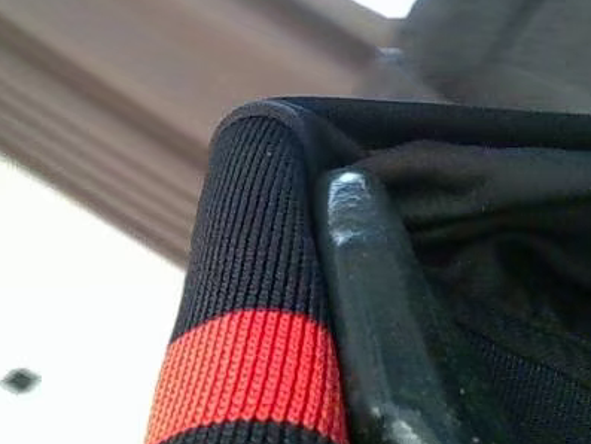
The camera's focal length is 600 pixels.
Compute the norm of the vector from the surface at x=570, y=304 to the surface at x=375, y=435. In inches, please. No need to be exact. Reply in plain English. The surface at x=570, y=304 and the surface at x=375, y=435 sit about 3 inches from each other.
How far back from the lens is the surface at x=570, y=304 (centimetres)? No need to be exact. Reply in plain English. From where the picture was taken, the surface at x=570, y=304 is about 11 centimetres away.
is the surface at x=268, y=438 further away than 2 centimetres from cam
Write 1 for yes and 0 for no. 1
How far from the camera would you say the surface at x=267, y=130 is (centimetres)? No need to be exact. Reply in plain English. The z-distance from the camera to the surface at x=267, y=130 is 9 centimetres.
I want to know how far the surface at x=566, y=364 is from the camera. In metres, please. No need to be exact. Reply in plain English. From the viewpoint of this photo, the surface at x=566, y=364 is 0.10 metres away.
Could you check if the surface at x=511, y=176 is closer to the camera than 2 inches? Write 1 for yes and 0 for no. 0
